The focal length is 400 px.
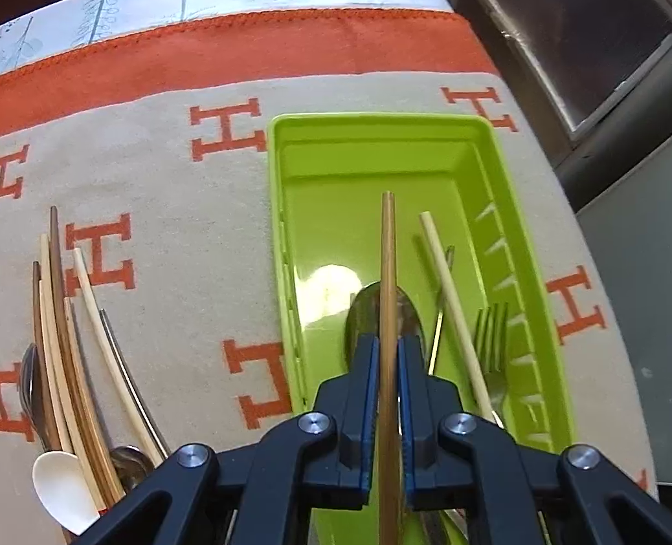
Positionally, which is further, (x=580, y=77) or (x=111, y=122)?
(x=580, y=77)

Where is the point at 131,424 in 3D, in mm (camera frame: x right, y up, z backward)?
(-103, -76, -170)

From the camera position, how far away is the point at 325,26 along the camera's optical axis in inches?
10.29

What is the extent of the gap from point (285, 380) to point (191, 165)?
0.129m

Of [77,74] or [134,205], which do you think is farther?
[77,74]

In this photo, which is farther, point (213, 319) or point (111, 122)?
point (111, 122)

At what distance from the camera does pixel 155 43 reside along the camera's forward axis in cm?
24.2

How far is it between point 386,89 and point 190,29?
0.526ft

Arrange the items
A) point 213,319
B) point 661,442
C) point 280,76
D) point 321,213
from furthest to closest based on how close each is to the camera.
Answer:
point 661,442 > point 280,76 > point 321,213 > point 213,319

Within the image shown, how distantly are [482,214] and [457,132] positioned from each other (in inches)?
1.84

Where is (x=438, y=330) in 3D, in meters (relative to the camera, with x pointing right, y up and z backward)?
(0.051, -0.030, -0.193)

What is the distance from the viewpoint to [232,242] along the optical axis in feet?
0.667

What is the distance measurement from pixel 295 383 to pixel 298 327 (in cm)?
5.2

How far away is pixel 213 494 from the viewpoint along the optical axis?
0.233 feet

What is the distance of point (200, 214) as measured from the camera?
8.12 inches

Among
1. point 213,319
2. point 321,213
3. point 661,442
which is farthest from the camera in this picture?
point 661,442

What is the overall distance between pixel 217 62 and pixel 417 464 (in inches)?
10.48

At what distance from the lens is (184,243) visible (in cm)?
20.0

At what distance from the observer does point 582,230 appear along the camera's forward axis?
60.9cm

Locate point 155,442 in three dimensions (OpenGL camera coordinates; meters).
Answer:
(-0.090, -0.084, -0.169)

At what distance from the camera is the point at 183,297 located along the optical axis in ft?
0.630

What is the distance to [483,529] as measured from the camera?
0.055 metres

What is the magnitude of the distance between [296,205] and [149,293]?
0.302 feet
